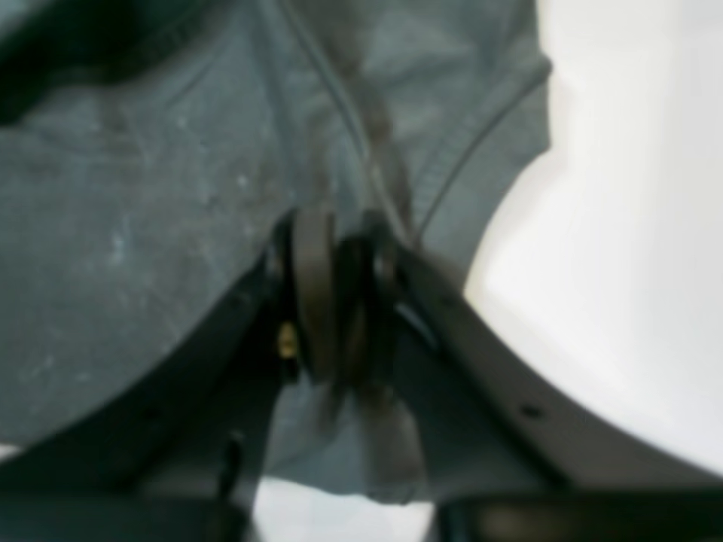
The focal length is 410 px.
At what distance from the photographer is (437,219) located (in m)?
0.118

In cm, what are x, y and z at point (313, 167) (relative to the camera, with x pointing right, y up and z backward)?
(-1.4, 3.0, -11.8)

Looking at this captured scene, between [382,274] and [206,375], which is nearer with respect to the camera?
[206,375]

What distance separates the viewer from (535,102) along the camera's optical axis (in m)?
0.118

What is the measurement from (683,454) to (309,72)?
0.527 ft

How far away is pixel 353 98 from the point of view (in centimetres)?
11.7

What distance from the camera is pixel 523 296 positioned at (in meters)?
0.131

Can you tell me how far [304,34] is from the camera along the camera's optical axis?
115 mm

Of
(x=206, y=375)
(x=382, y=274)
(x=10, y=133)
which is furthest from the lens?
(x=10, y=133)

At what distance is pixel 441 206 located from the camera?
118 millimetres

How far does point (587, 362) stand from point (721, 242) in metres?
0.053

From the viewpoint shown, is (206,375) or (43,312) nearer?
(206,375)

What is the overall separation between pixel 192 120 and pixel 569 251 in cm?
12.2

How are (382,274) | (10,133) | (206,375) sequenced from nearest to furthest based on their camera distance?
(206,375) → (382,274) → (10,133)

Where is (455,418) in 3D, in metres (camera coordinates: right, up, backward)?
(0.015, -0.024, -0.068)

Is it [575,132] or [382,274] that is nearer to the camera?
[382,274]

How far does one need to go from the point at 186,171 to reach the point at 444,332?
0.308 ft

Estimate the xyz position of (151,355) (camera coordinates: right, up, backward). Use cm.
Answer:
(-6.4, -2.6, -12.3)

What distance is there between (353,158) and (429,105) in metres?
0.027

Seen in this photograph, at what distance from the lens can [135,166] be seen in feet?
0.408

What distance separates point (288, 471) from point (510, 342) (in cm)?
7.9

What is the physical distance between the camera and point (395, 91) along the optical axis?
0.395 feet

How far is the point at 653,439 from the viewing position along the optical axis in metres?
0.130
